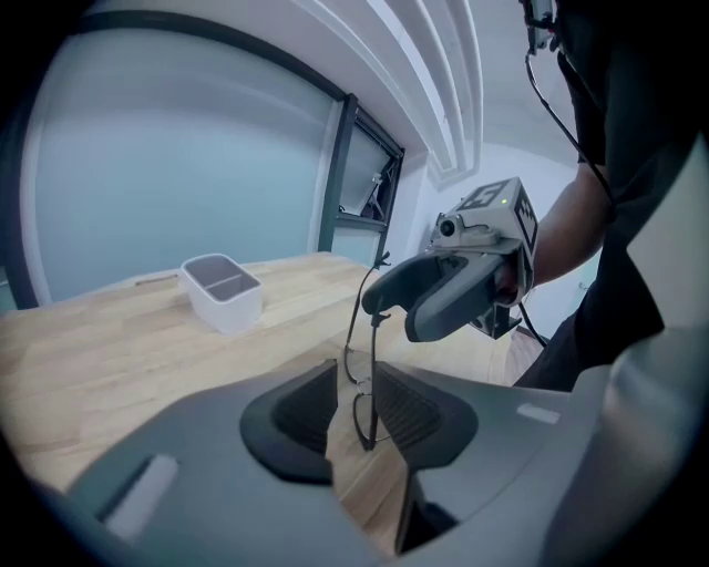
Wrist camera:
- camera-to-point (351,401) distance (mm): 173
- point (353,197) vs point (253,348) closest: point (253,348)
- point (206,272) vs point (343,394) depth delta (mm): 73
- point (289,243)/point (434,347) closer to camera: point (434,347)
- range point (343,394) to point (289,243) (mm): 1059
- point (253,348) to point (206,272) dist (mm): 176
